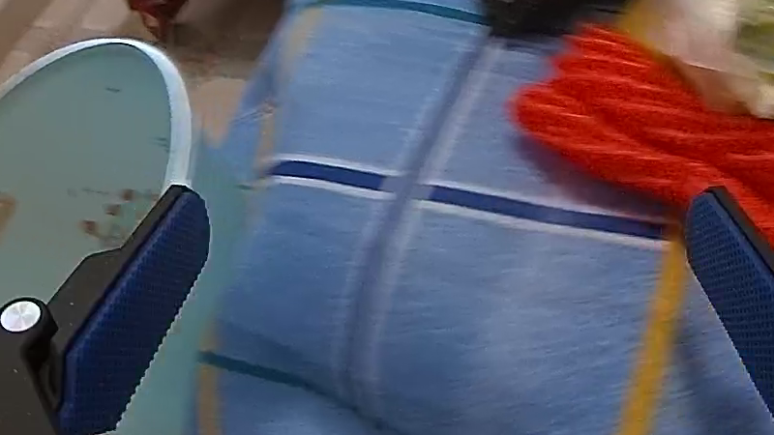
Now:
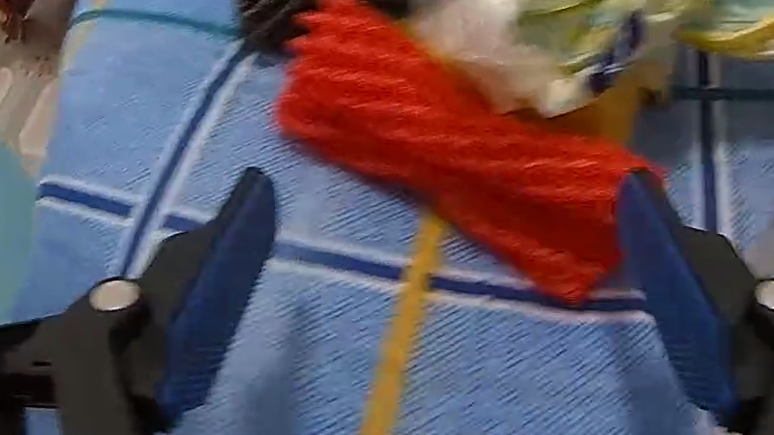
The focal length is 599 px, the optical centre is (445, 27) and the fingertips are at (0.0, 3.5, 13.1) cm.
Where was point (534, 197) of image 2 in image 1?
out of view
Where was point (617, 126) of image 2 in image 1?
out of view
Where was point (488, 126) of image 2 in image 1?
[733, 122]
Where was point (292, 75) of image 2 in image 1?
[546, 58]
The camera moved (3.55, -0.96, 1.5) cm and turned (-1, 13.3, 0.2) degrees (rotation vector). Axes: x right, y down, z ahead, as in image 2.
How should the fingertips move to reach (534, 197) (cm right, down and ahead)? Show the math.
In image 1: out of view, so can't triangulate
Depth by eye ≈ 13.8 cm
Right of the camera ≈ 2.1 cm
Down from the camera ≈ 4.1 cm
Offset = (right, down, depth) - fingertips = (2.1, 4.1, 13.8) - (0.0, 3.5, 13.1) = (2.1, 0.6, 0.7) cm
If I closed now, would that point be between the fingertips? maybe
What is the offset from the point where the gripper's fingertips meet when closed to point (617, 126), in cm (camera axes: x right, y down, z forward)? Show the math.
In image 1: out of view, so can't triangulate
Depth by eye ≈ 16.1 cm
Right of the camera ≈ 4.8 cm
Down from the camera ≈ 2.8 cm
Offset = (right, down, depth) - fingertips = (4.8, 2.8, 16.1) - (0.0, 3.5, 13.1) = (4.8, -0.7, 3.0) cm
If I closed now, would that point be between the fingertips? no
